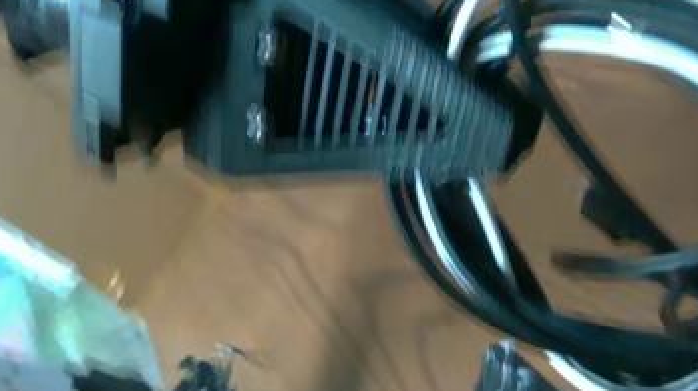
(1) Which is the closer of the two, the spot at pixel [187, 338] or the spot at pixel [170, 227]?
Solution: the spot at pixel [187, 338]
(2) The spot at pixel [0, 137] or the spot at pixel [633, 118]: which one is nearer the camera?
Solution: the spot at pixel [633, 118]
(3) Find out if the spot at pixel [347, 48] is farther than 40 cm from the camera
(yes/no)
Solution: no
